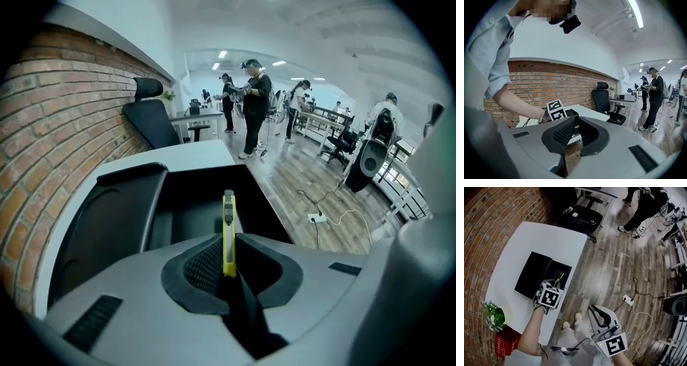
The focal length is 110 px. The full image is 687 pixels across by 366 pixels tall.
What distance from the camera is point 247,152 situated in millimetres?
1837

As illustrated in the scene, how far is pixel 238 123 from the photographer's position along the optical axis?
3678 millimetres

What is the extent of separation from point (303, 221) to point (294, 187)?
1.626ft

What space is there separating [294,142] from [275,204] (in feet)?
6.792

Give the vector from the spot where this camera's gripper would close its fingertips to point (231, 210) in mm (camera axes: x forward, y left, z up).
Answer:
(11, 6, 21)

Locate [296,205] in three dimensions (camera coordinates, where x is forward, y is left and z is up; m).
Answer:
(1.032, -0.719, -0.248)

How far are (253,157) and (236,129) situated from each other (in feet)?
5.691

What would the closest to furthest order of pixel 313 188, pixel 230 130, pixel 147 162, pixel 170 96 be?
1. pixel 147 162
2. pixel 170 96
3. pixel 313 188
4. pixel 230 130

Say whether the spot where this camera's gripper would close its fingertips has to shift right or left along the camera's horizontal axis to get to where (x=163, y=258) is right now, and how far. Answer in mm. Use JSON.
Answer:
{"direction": "left", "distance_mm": 49}

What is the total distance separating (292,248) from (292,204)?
3.870ft

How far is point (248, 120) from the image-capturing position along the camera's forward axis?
4.956 feet

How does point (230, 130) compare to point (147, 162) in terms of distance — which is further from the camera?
point (230, 130)

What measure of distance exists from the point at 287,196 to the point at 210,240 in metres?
1.254

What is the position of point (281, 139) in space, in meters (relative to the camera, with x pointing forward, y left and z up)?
(2.510, -1.365, 1.124)

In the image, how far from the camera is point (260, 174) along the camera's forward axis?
4.778 ft

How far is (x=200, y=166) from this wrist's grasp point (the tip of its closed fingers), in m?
0.216

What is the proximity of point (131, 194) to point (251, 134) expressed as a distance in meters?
1.798

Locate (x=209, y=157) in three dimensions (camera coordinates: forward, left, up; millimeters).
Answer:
(329, 61, 80)

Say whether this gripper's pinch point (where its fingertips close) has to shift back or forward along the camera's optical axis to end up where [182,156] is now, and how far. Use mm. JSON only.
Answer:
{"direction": "forward", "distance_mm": 223}

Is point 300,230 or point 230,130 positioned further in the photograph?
point 230,130

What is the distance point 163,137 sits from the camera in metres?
0.871

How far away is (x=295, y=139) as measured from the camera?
2529mm

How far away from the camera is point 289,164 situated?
1.616 metres

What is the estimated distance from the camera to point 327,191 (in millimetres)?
1130

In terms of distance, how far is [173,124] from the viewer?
3.756ft

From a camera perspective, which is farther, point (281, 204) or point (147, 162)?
point (281, 204)

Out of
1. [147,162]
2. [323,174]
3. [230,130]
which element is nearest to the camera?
[147,162]
